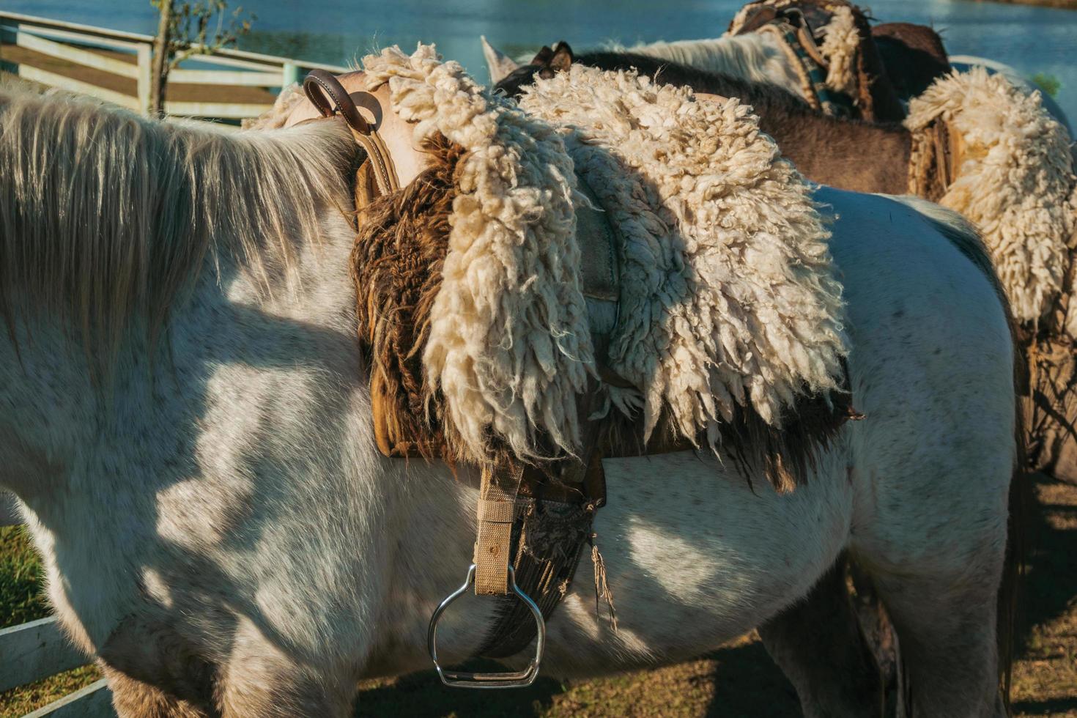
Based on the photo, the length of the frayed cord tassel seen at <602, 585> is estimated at 12 cm.
